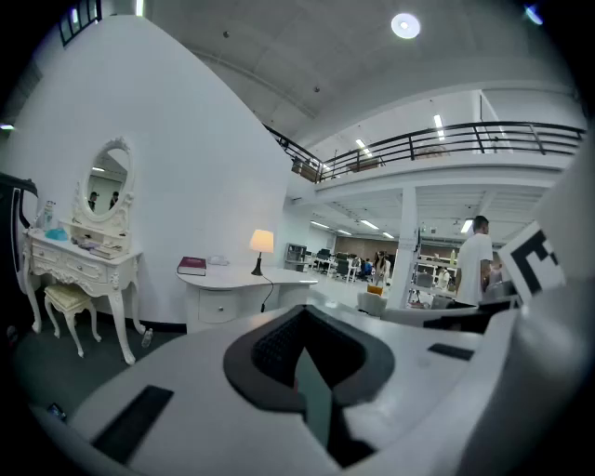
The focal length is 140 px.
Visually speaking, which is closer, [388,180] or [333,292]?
[388,180]

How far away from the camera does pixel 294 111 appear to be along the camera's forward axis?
4.132m

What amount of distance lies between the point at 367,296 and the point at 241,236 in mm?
3098

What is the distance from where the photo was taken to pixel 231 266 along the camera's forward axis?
1.195 meters

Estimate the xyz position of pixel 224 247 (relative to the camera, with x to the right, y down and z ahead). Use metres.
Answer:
(-0.705, 0.098, 1.247)

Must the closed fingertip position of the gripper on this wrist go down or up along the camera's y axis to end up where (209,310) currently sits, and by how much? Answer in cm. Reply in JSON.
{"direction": "down", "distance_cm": 39.6}

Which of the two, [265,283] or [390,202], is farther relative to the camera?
[390,202]

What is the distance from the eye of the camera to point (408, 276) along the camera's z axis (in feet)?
6.104

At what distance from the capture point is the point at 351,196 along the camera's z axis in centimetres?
318.8

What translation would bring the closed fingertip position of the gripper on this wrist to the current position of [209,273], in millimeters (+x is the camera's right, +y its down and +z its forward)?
(-619, 197, 748)

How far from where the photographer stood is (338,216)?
5231 millimetres

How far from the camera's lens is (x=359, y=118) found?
3109 millimetres

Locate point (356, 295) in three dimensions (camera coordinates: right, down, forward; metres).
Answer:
(1.733, 1.730, 3.863)

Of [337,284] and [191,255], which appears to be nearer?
[191,255]

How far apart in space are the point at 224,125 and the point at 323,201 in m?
3.142

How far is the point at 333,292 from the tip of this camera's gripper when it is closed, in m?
4.195

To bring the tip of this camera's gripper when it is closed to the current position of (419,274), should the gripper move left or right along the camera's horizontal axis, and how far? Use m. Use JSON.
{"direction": "right", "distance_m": 2.102}

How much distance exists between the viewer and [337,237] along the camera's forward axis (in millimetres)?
6752

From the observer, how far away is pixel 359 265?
19.575 feet

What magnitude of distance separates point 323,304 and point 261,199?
254.4 cm

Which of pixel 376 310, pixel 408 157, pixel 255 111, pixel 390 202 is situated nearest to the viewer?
pixel 408 157

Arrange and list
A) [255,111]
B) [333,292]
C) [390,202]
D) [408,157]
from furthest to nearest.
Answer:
[255,111] > [333,292] > [390,202] > [408,157]

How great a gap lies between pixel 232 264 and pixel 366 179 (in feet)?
9.597

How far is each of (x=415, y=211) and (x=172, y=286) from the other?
327.3 centimetres

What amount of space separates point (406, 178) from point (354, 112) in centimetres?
280.2

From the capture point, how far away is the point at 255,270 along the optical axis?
3.648 ft

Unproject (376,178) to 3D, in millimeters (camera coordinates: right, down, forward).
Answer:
(1571, -1210, 2521)
